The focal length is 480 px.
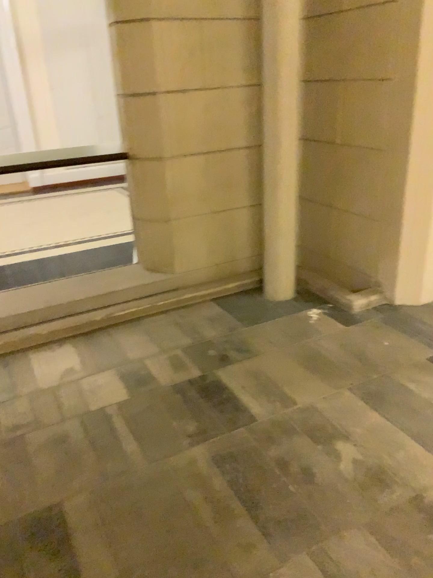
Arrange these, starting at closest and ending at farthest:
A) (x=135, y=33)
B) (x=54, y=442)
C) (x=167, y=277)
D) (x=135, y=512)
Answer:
(x=135, y=512) < (x=54, y=442) < (x=135, y=33) < (x=167, y=277)

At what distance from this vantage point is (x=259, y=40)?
121 inches

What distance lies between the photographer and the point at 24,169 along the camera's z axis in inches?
119

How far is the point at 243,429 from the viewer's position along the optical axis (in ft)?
6.68

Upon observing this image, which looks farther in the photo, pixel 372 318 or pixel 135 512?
pixel 372 318

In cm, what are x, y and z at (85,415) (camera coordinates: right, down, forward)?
(-59, 60, 218)

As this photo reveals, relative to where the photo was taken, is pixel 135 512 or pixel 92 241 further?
pixel 92 241

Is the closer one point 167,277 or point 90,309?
point 90,309

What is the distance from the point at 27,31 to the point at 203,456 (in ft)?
8.55

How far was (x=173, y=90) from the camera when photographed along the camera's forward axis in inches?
117

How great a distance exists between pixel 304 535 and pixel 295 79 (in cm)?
232

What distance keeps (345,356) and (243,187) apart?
1.48 m

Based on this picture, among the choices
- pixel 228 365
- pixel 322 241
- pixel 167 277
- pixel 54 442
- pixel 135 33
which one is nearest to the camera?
pixel 54 442

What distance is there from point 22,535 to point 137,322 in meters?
1.53

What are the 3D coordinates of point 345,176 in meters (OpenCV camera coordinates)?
(0.87, -0.71, 3.22)

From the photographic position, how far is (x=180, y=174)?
3180 millimetres

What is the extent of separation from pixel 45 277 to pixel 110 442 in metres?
2.15

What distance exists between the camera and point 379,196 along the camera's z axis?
297 cm

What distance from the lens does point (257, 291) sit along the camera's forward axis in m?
3.38

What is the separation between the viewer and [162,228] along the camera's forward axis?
330cm

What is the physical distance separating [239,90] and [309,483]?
2.46 meters

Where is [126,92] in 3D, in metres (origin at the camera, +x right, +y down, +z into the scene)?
(-0.56, -1.19, 3.00)

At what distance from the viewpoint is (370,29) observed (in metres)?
2.78
